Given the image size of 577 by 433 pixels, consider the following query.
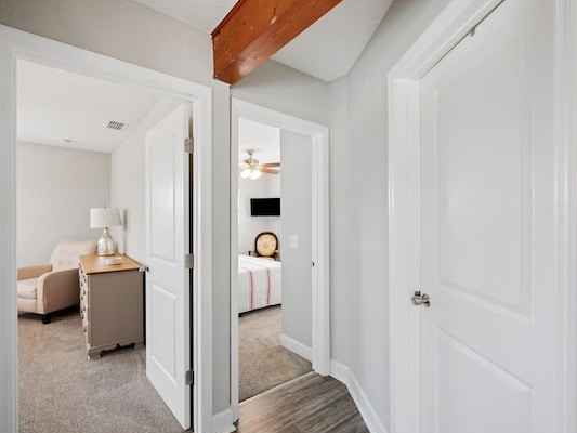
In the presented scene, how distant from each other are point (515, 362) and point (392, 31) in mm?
1562

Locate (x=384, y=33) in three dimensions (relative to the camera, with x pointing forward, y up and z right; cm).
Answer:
(161, 103, 54)

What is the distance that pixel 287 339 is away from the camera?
113 inches

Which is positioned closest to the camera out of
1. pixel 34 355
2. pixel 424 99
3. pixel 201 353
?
pixel 424 99

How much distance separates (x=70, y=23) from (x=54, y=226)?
422 cm

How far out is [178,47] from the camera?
157cm

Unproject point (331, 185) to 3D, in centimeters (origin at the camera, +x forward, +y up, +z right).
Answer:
(238, 26, 35)

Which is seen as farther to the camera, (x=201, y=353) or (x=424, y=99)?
(x=201, y=353)

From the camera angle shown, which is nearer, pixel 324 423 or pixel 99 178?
pixel 324 423

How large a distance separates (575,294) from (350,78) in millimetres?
1938

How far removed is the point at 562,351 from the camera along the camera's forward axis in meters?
0.73

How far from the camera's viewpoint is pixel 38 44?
116 centimetres

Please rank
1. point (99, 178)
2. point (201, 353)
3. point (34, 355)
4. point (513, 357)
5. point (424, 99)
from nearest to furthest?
point (513, 357) < point (424, 99) < point (201, 353) < point (34, 355) < point (99, 178)

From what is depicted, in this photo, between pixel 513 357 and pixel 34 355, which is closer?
pixel 513 357

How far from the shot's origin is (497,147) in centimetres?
101

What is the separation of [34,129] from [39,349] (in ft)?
8.73

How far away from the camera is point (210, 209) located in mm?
1693

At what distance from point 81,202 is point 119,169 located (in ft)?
3.42

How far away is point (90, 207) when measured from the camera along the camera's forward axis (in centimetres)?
460

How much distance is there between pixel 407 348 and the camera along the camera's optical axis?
57.0 inches

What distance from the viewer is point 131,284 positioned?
2.83 m

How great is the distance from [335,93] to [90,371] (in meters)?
3.14

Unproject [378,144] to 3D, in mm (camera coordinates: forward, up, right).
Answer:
(1702, 427, 525)
